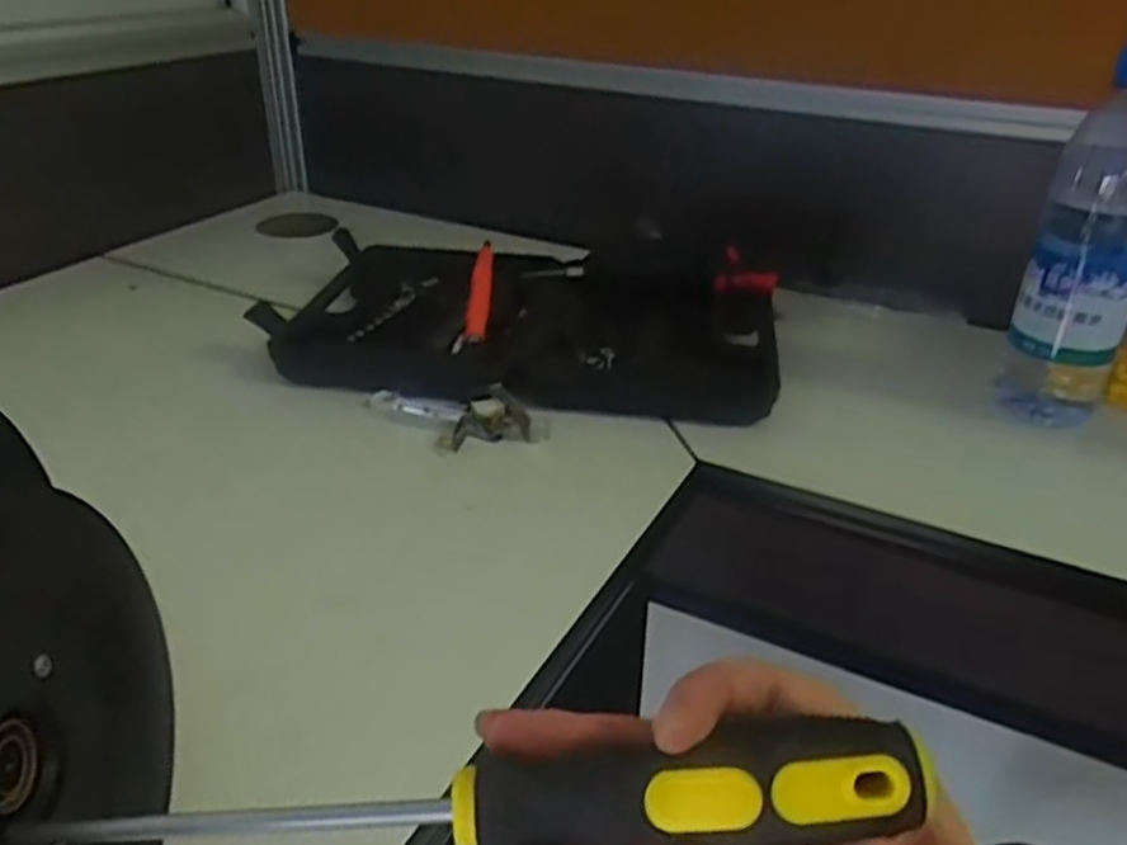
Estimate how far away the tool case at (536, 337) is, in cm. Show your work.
Edge pixels: (245, 314), (777, 358)
Physical size ≈ 39.1 cm
Size in pixels = √((777 - 245)² + (358 - 314)²) = 534 px
Focal length ≈ 890 px
Depth = focal length × physical size / size in pixels = 890 × 39.1 / 534 = 65.2 cm
